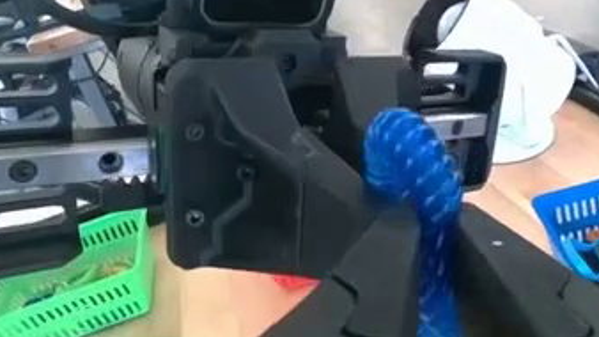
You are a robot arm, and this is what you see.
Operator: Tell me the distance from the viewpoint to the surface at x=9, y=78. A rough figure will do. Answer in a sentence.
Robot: The range from the camera to the surface at x=9, y=78 is 6 inches.
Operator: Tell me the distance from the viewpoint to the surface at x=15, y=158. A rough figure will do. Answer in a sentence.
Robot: The range from the camera to the surface at x=15, y=158 is 6 inches.
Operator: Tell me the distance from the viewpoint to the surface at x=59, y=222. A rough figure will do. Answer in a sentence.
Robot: The range from the camera to the surface at x=59, y=222 is 7 inches.
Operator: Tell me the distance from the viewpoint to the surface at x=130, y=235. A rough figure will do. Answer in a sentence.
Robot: The range from the camera to the surface at x=130, y=235 is 25 inches.
